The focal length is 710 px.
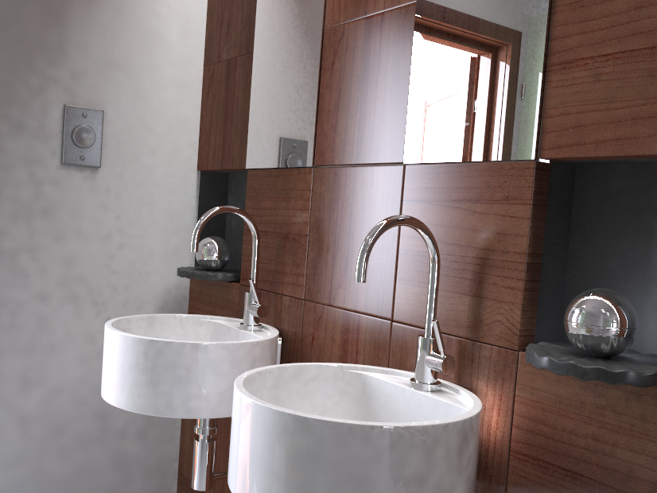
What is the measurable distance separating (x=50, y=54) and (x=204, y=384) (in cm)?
103

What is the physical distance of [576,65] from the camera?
1.12 m

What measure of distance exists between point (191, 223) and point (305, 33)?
741mm

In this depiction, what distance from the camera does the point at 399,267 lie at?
142 cm

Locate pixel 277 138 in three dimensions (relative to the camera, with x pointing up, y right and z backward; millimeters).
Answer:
(274, -129, -1801)

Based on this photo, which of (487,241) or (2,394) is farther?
(2,394)

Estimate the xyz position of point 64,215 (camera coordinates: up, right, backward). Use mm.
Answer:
(85, -738, -1951)

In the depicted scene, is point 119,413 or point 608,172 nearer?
point 608,172

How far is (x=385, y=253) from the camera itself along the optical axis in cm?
146

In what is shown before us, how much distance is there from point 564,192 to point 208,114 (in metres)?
1.22

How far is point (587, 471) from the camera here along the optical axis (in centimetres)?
107

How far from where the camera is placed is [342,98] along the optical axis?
1.60 meters

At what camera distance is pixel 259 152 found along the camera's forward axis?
187cm

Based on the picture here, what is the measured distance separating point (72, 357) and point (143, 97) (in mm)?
781

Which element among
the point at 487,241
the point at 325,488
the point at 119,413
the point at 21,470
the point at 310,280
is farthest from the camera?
the point at 119,413

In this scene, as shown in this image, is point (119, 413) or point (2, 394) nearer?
point (2, 394)

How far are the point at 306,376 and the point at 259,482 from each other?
338mm

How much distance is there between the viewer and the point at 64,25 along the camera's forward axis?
1918mm

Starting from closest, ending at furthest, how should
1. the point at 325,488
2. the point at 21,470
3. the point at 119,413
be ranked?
the point at 325,488 → the point at 21,470 → the point at 119,413

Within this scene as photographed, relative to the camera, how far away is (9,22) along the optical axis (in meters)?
1.83

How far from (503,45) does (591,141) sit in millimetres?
251

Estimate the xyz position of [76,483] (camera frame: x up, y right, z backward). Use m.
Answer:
(-0.69, -0.73, -2.03)

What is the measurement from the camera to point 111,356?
5.12 ft
